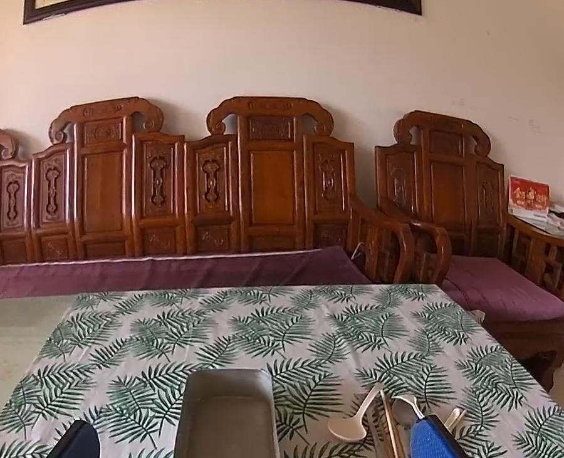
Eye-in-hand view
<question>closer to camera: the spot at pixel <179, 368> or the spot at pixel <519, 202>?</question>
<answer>The spot at pixel <179, 368>.</answer>
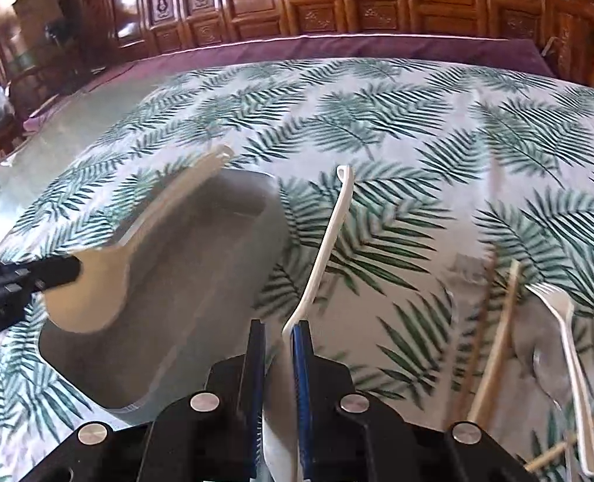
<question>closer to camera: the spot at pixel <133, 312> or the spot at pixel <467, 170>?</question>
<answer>The spot at pixel <133, 312>.</answer>
